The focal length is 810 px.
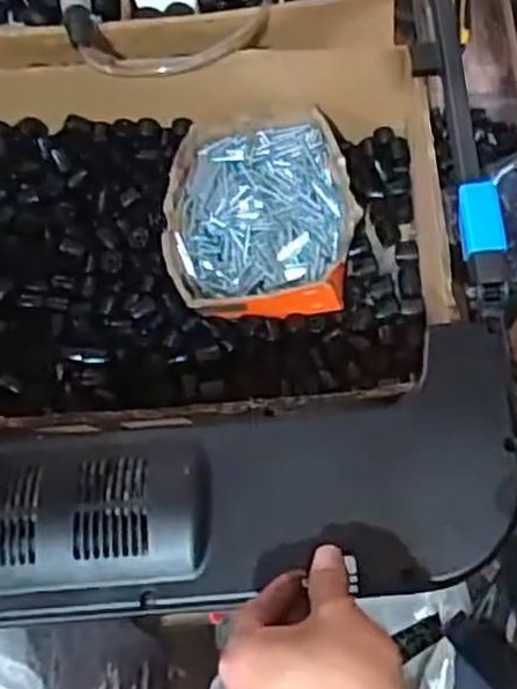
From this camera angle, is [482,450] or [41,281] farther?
[41,281]

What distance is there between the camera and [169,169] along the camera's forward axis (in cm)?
77.8

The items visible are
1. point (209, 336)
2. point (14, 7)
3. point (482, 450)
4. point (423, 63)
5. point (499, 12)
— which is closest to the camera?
point (482, 450)

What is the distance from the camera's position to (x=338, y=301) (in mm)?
727

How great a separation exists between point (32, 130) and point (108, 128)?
7.2 cm

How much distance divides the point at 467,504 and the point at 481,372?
0.282 ft

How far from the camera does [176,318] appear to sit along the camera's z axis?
74.5 cm

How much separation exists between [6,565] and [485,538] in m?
0.30

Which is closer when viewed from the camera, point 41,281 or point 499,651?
point 499,651

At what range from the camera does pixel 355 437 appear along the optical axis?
1.765ft

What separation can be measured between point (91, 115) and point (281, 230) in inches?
8.43

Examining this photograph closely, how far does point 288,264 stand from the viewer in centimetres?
75.4

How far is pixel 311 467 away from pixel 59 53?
0.48 meters

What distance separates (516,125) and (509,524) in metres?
0.53

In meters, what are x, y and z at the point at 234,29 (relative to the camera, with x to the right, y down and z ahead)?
(-0.022, -0.289, 0.725)

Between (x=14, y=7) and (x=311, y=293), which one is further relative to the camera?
(x=14, y=7)

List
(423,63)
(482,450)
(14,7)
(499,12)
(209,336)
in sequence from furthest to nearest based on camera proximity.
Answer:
(499,12), (14,7), (209,336), (423,63), (482,450)

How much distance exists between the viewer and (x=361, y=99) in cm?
74.9

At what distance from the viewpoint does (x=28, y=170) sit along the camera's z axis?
2.578 feet

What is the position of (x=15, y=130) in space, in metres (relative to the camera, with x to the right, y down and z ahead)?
(-0.231, -0.208, 0.792)

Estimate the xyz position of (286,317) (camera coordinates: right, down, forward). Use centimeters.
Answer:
(2.6, -2.6, 74.2)

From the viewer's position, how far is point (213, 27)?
2.388 ft

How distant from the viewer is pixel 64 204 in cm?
78.2
